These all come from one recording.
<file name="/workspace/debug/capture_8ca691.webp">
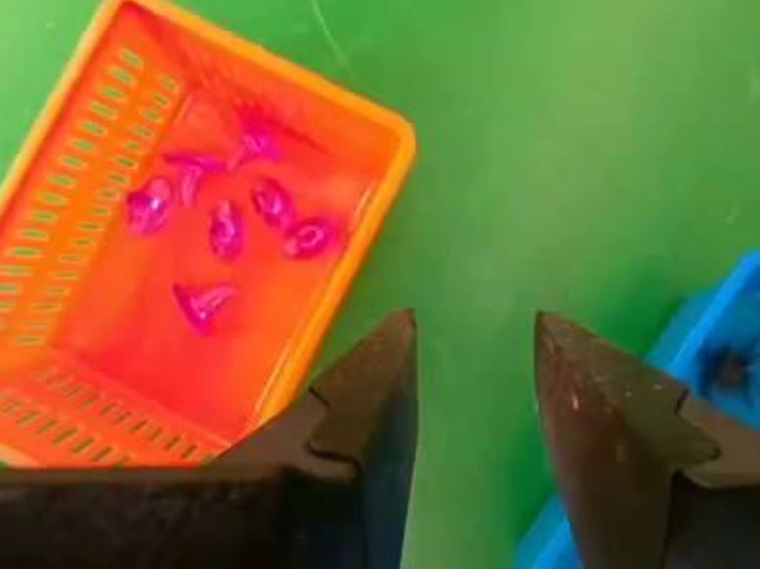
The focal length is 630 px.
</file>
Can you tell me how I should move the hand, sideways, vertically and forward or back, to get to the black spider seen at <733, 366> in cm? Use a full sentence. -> My fingers reach the black spider seen at <733, 366> once I move 11.3 centimeters right, 7.9 centimeters down and 11.4 centimeters forward.
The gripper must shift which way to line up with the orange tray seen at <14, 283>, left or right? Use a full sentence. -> To bring the tool in line with the orange tray seen at <14, 283>, nudge it left.
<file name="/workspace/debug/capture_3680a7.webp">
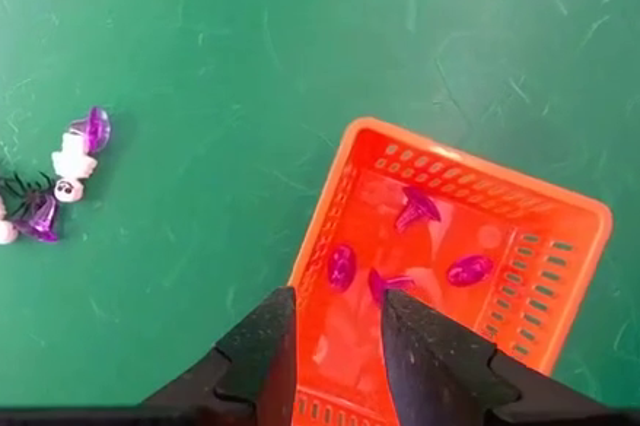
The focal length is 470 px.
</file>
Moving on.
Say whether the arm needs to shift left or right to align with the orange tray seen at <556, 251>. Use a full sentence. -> Measured against the claw, the orange tray seen at <556, 251> lies right.
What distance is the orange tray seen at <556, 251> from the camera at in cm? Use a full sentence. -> The picture puts the orange tray seen at <556, 251> at a depth of 20.8 centimeters.
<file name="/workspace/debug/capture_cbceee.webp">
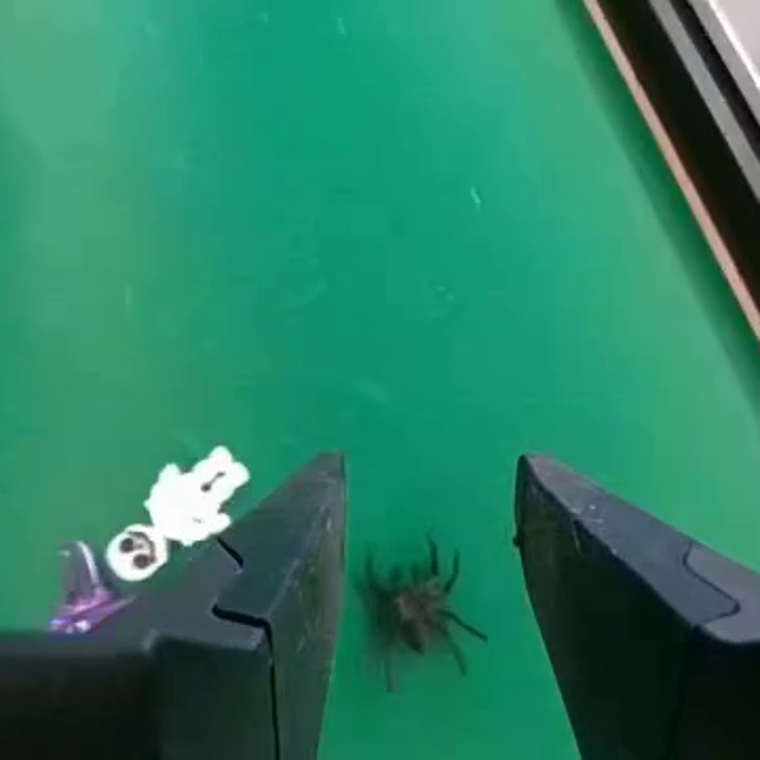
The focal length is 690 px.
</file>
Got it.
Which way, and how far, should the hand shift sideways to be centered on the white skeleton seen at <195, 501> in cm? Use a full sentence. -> The off-center distance of the white skeleton seen at <195, 501> from the gripper centerline is 5.4 centimeters left.
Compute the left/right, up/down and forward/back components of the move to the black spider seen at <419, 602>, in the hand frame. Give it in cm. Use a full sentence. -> In the end effector's own frame, reaching the black spider seen at <419, 602> takes a move of 0.2 centimeters left, 5.2 centimeters down and 3.8 centimeters forward.
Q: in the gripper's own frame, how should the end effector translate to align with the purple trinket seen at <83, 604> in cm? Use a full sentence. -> Before approaching the purple trinket seen at <83, 604>, the arm must first move 7.9 centimeters left and 4.8 centimeters down.
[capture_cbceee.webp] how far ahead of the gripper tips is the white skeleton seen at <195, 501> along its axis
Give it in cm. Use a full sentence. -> The approach depth from the fingertips to the white skeleton seen at <195, 501> is about 4.5 centimeters.
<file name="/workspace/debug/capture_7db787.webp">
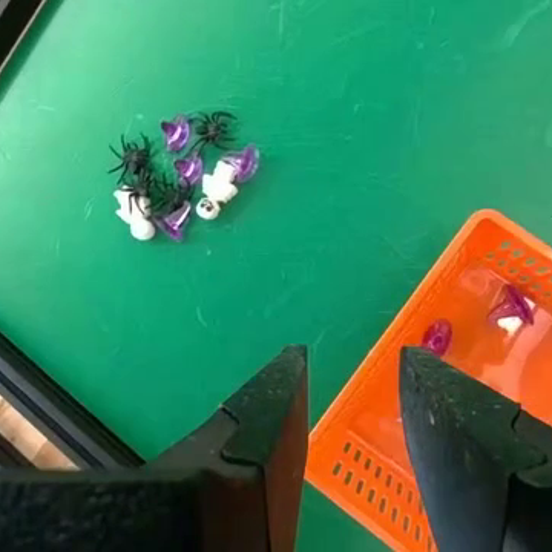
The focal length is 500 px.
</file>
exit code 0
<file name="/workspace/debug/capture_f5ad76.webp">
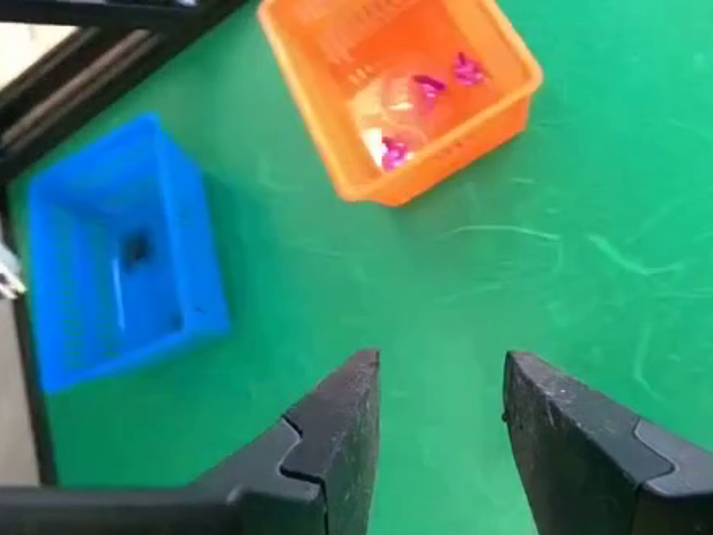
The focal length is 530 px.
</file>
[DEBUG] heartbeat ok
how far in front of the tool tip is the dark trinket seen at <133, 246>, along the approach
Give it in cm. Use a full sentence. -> For the fingertips to be even with the dark trinket seen at <133, 246>, the arm must advance 27.7 centimeters.
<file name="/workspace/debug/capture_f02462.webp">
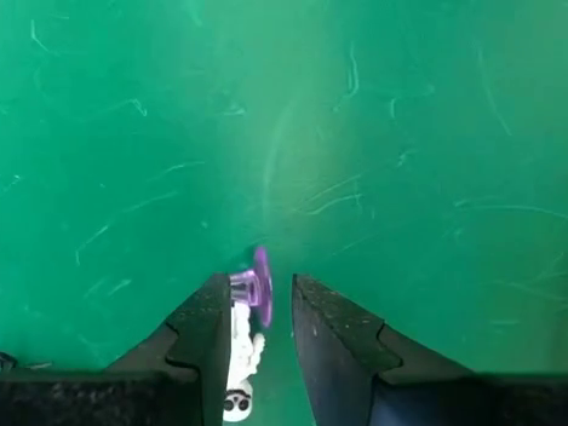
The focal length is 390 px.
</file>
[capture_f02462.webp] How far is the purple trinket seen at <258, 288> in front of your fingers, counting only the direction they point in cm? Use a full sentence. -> Along the tool axis, the purple trinket seen at <258, 288> sits beyond the tool tip by 1.3 centimeters.
